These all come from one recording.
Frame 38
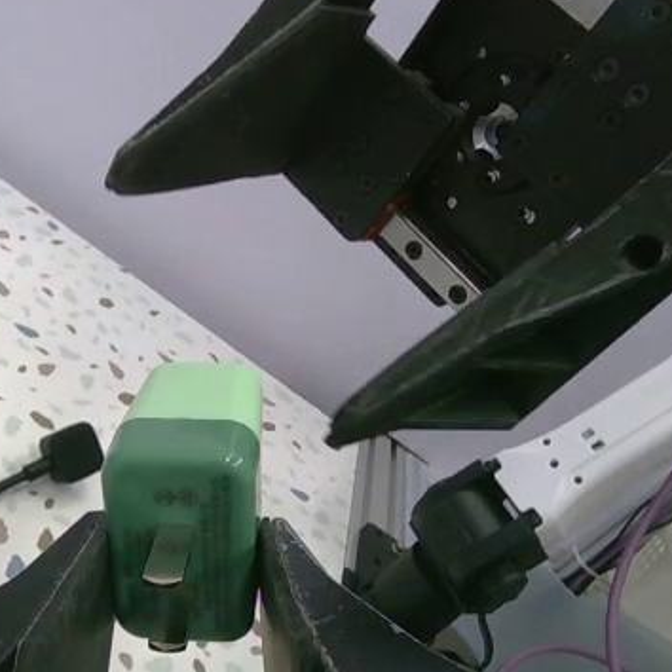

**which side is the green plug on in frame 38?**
left

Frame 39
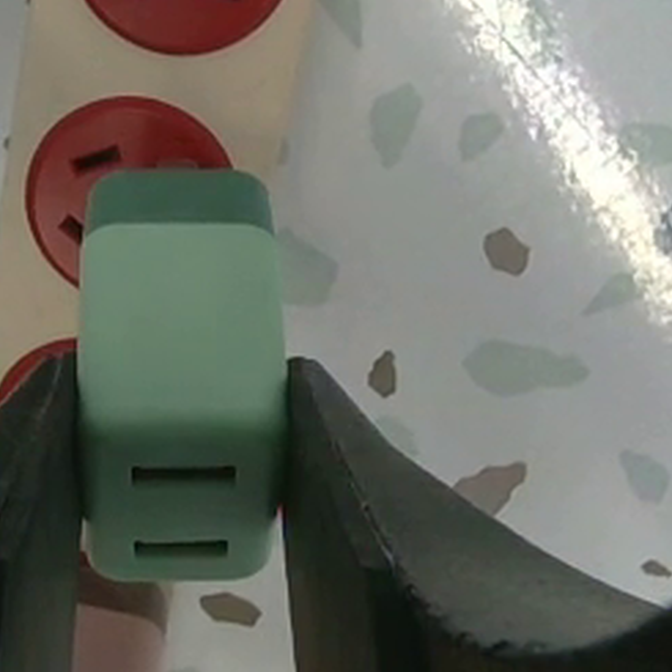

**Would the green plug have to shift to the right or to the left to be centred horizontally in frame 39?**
right

